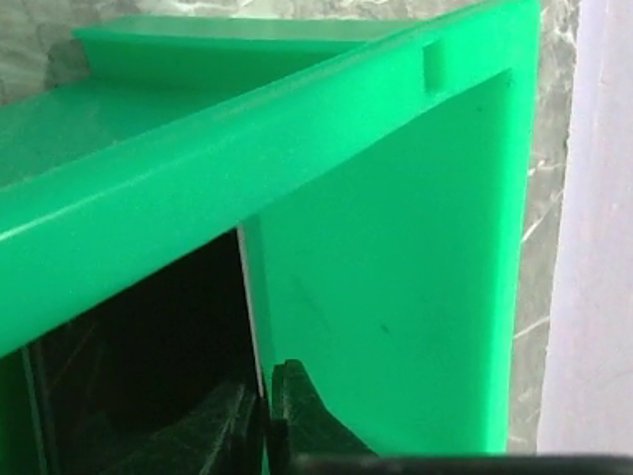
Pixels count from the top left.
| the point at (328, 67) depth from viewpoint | 7.5 centimeters |
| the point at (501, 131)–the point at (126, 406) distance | 8.9 centimeters |
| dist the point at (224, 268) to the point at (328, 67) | 6.1 centimeters |
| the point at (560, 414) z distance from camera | 50.1 centimeters |
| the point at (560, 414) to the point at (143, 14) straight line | 46.2 centimeters |
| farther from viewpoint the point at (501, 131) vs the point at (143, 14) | The point at (143, 14) |
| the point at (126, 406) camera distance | 13.0 centimeters |
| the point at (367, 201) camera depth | 13.4 centimeters |
